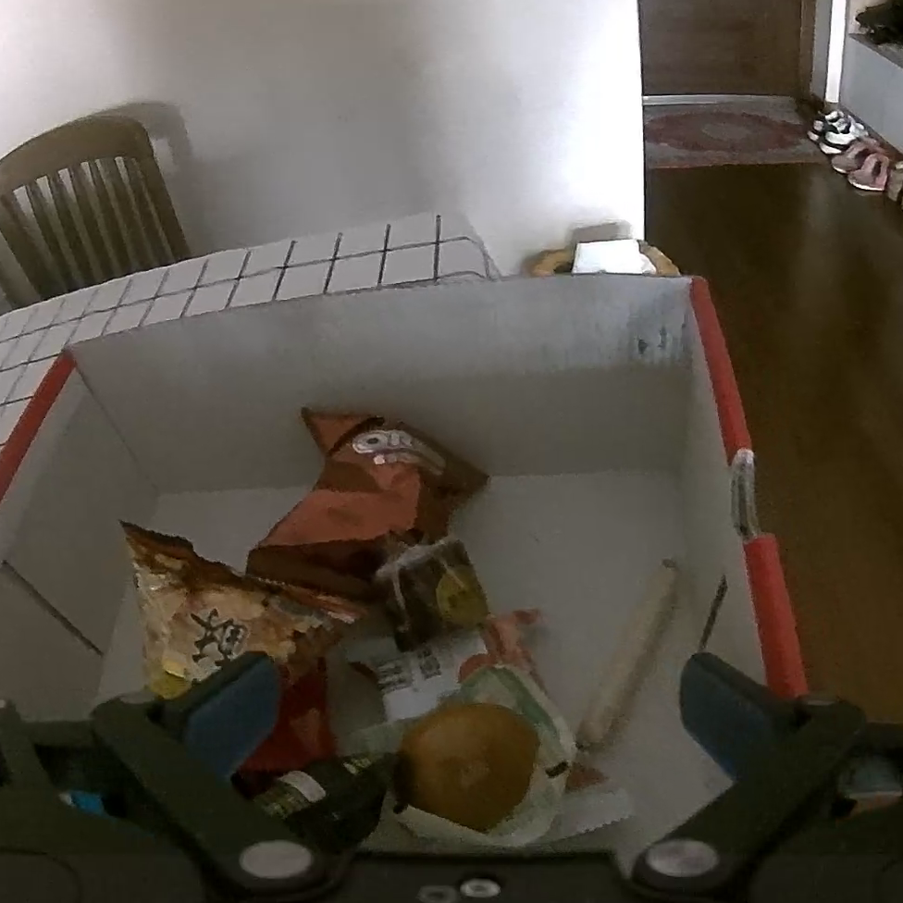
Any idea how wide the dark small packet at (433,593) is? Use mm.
34
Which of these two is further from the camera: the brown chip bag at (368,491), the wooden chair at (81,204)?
wooden chair
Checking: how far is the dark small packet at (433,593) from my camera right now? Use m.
0.235
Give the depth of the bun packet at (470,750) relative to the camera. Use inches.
7.7
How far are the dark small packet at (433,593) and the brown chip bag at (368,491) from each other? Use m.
0.050
